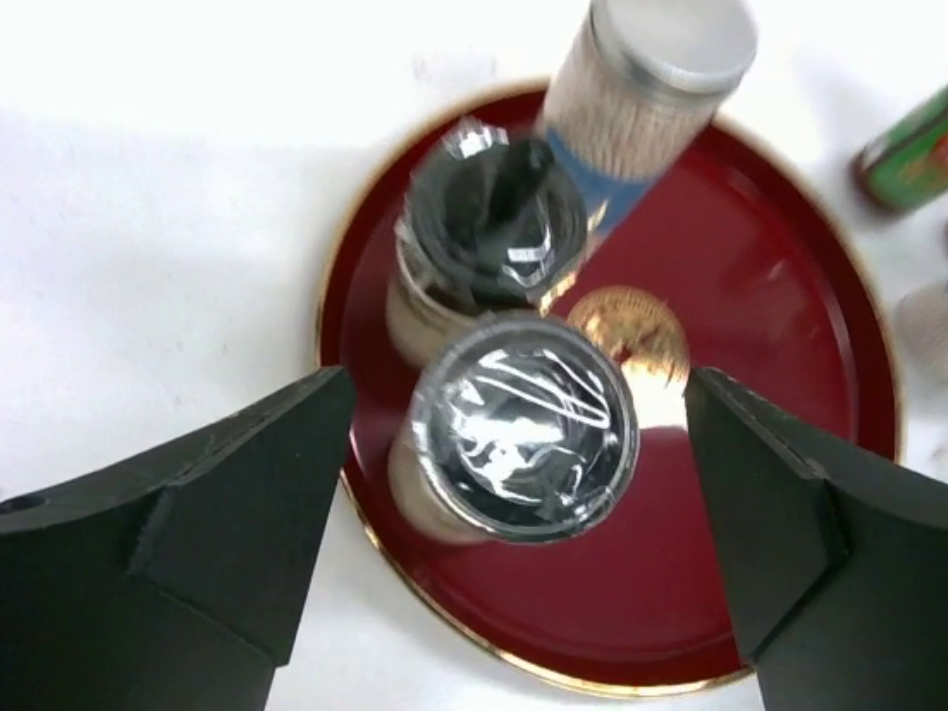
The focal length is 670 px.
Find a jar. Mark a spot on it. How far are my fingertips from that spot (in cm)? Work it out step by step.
Where the fingertips would meet: at (516, 384), depth ≈ 14.9 cm
Jar: at (663, 49), depth ≈ 21.6 cm
Forward = object depth - fingertip depth = 21.6 - 14.9 = 6.7 cm
Right of the fingertips ≈ 4.5 cm
Down from the fingertips ≈ -10.1 cm
Total distance = sqrt(forward^2 + right^2 + down^2) = sqrt(6.7^2 + 4.5^2 + (-10.1)^2) = 12.9 cm
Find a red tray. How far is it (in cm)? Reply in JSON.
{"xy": [728, 252], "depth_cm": 38.4}
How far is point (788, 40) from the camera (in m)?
0.464
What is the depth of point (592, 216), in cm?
29.2
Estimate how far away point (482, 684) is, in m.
0.279
